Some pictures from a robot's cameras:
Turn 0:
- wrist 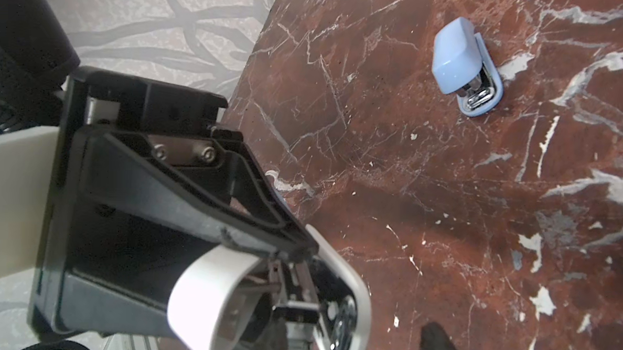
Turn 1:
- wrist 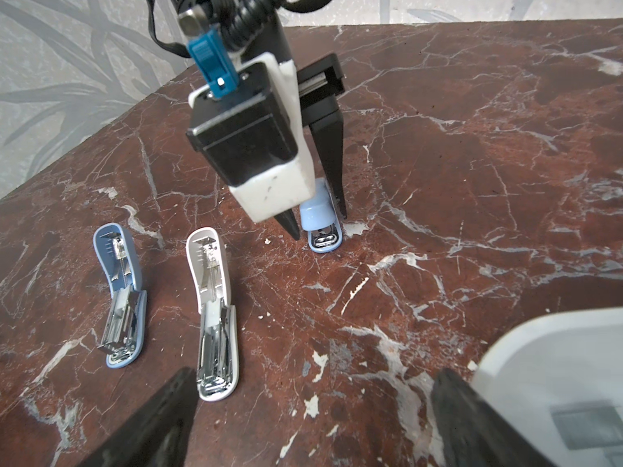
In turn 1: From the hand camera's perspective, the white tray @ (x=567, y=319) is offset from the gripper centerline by 0.012 m up.
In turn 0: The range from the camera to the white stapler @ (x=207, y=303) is 0.092 m.
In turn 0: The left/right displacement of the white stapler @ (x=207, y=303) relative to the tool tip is 0.035 m left.
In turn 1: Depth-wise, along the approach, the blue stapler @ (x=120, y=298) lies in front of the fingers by 0.120 m.
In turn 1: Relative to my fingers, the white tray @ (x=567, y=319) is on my right.
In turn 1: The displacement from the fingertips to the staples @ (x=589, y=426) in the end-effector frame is 0.130 m right, 0.049 m down and 0.012 m forward.
